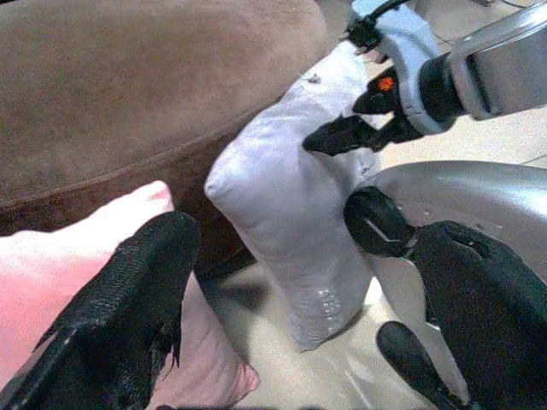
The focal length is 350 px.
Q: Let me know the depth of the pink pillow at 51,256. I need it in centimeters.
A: 29.0
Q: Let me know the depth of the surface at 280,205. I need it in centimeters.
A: 35.2
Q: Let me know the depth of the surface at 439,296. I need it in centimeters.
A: 9.1
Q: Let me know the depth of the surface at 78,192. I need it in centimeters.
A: 34.7
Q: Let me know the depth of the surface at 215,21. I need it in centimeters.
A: 43.6
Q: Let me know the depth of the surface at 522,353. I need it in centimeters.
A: 6.4
